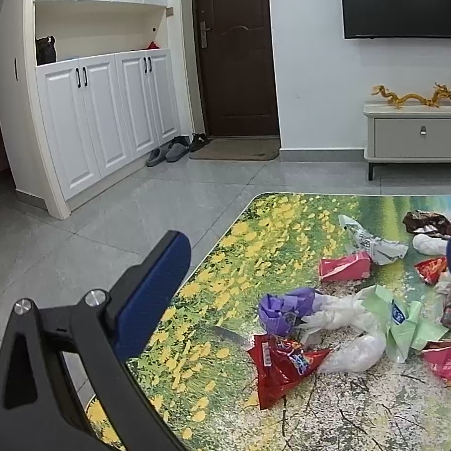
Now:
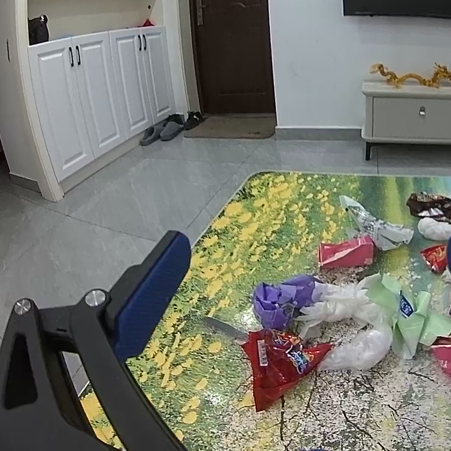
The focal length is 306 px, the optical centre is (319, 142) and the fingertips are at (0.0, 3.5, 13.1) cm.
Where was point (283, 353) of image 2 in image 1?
[285, 355]
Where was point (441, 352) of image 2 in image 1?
[431, 356]
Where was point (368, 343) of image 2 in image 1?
[363, 347]
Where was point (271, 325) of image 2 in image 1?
[275, 332]
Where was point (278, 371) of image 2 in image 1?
[280, 372]
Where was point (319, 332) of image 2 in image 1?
[319, 339]
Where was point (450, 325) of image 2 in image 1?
[440, 332]
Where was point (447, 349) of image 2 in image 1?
[437, 353]
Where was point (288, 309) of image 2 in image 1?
[290, 317]
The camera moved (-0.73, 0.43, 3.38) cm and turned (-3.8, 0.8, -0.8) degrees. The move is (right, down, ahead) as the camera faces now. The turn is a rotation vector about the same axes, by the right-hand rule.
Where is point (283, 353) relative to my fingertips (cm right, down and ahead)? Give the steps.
Match in image 1: (285, 355)
Lens distortion: too large to triangulate
Estimated depth ≈ 21.8 cm
Right of the camera ≈ -3.1 cm
Down from the camera ≈ 18.3 cm
From the fingertips = (right, down, depth) - fingertips = (-3.1, 18.3, 21.8) - (0.0, 3.5, 13.1) = (-3.1, 14.8, 8.7) cm
Is that point where the fingertips would close? no
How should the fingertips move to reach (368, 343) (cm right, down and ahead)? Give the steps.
Match in image 1: (363, 347)
Lens distortion: too large to triangulate
Estimated depth ≈ 23.0 cm
Right of the camera ≈ 4.4 cm
Down from the camera ≈ 18.1 cm
From the fingertips = (right, down, depth) - fingertips = (4.4, 18.1, 23.0) - (0.0, 3.5, 13.1) = (4.4, 14.6, 9.9) cm
Is that point where the fingertips would close? no
